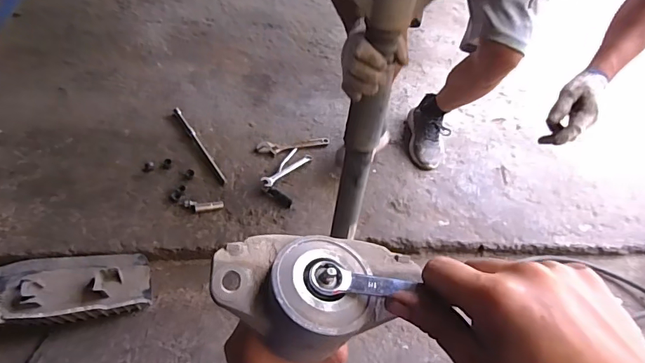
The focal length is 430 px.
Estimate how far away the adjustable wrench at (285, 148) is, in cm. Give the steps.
Opposite edges: (253, 150), (327, 146)
Actual size across the line of sight ≈ 24.3 cm
Size in pixels = √((327 - 253)² + (150 - 146)²) = 74 px
Distance = focal length × actual size / size in pixels = 430 × 24.3 / 74 = 141.2 cm
